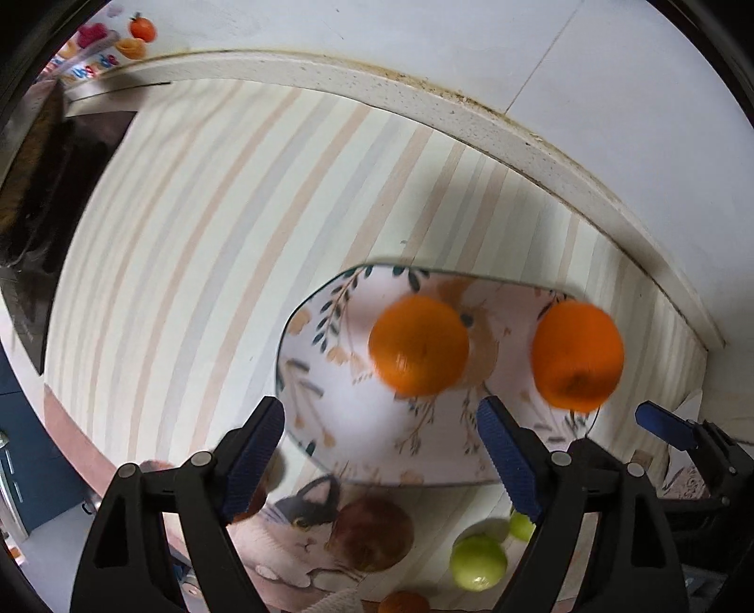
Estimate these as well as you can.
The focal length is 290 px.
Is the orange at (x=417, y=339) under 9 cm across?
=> Yes.
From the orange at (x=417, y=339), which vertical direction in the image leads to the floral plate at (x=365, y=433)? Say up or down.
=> down
